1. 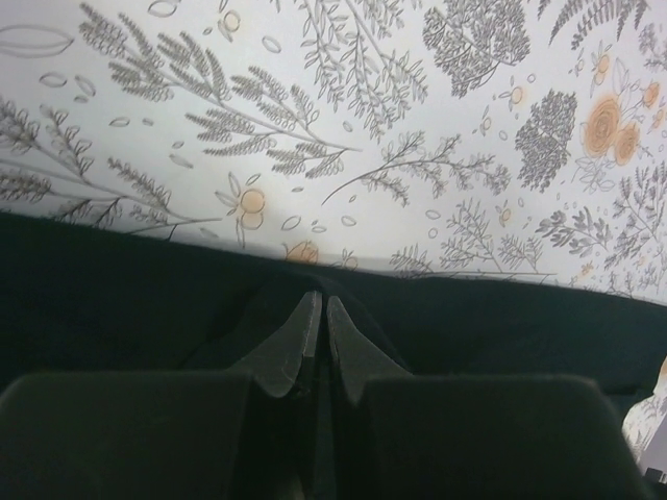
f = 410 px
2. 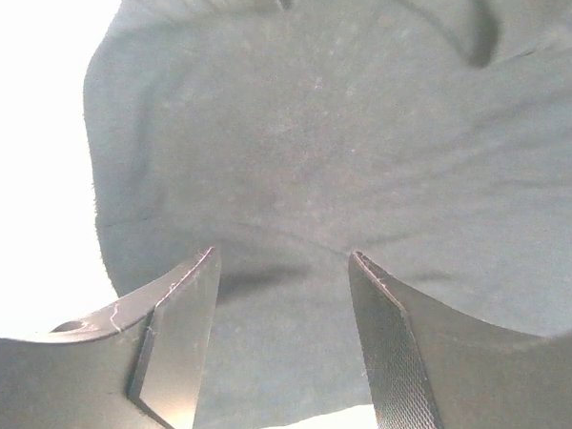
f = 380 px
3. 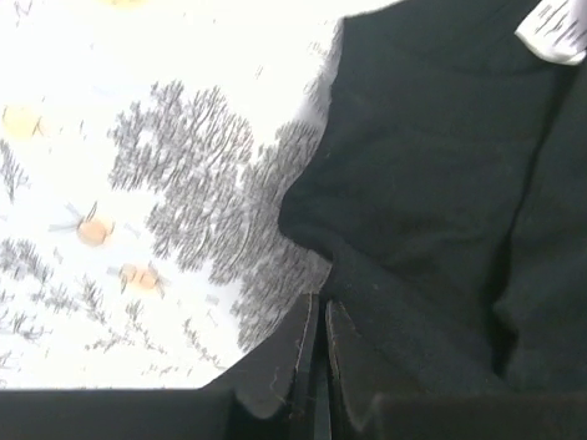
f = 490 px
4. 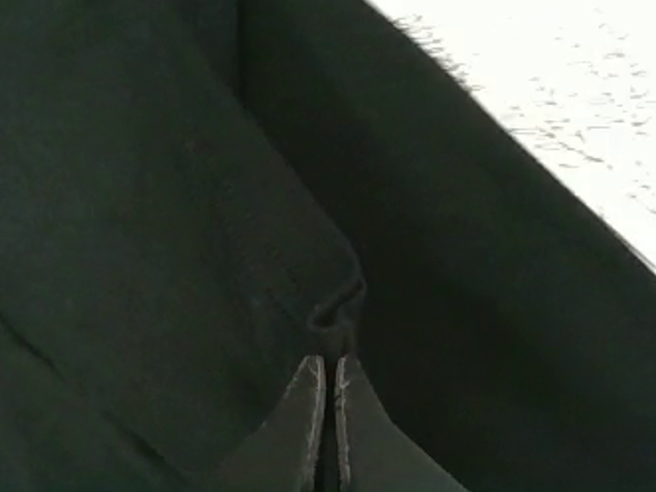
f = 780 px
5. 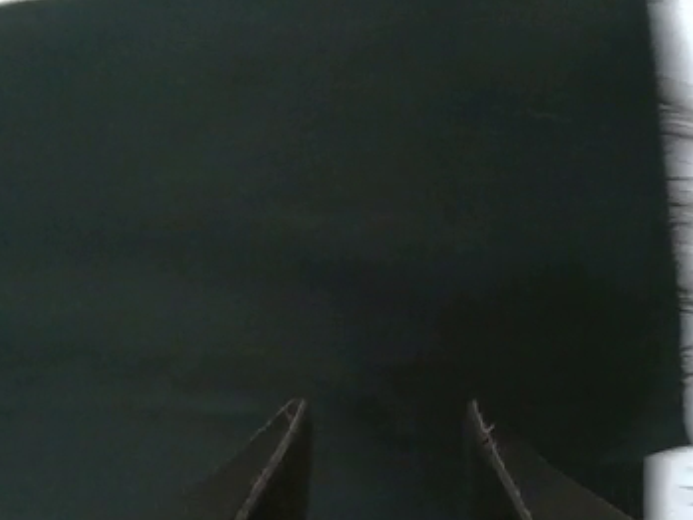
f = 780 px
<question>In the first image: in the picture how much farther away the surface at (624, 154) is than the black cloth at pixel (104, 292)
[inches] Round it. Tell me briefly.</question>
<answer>by 6 inches</answer>
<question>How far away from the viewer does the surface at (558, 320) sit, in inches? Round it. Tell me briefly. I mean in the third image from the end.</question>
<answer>Roughly 9 inches.</answer>
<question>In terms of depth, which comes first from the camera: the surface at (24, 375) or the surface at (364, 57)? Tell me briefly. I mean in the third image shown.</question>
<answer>The surface at (364, 57), by the look of it.</answer>
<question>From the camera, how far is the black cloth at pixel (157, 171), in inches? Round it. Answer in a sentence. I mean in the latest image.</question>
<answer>That's 7 inches.</answer>
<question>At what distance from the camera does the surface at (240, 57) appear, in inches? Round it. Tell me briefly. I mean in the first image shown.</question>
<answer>Maybe 6 inches.</answer>
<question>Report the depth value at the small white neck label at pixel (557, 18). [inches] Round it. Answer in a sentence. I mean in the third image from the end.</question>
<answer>It's 7 inches away.</answer>
